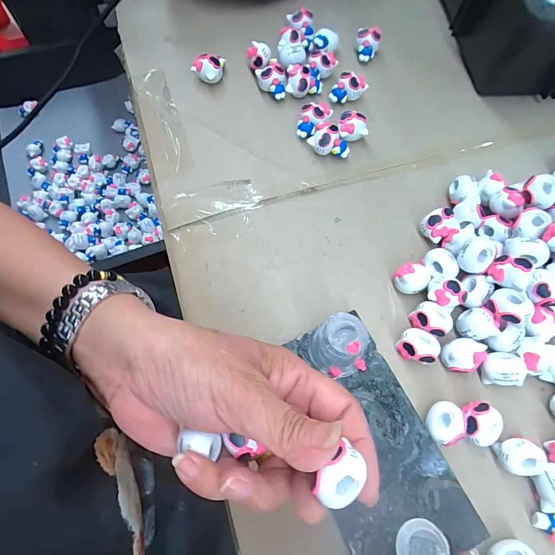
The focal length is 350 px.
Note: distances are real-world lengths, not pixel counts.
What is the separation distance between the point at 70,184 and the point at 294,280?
1.582 ft

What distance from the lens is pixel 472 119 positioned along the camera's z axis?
35.1cm

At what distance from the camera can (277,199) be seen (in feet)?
0.970

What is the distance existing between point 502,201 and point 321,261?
0.475ft

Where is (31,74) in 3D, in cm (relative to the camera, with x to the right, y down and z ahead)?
(-41.9, -34.6, 60.4)

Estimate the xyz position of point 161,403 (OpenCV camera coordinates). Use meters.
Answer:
(-0.053, 0.058, 0.163)

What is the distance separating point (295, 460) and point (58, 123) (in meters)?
0.707

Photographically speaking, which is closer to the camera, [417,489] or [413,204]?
[417,489]

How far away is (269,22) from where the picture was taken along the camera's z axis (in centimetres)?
41.9

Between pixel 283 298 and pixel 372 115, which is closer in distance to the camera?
pixel 283 298

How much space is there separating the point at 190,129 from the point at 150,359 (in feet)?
0.770

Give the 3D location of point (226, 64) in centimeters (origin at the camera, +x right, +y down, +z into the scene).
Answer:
(-5.0, -20.8, 34.6)

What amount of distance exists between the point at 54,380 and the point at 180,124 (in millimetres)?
245

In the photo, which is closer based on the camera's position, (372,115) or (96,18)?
(372,115)

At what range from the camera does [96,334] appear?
189 millimetres

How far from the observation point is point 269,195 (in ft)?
0.976

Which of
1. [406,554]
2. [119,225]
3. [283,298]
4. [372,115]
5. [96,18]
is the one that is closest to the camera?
[406,554]

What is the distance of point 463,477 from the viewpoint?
0.228m

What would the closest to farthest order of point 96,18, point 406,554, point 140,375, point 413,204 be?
point 140,375
point 406,554
point 413,204
point 96,18

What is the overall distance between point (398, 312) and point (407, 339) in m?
0.030

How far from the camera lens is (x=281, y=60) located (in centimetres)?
34.8

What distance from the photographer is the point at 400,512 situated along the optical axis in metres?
0.203

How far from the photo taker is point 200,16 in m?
0.375
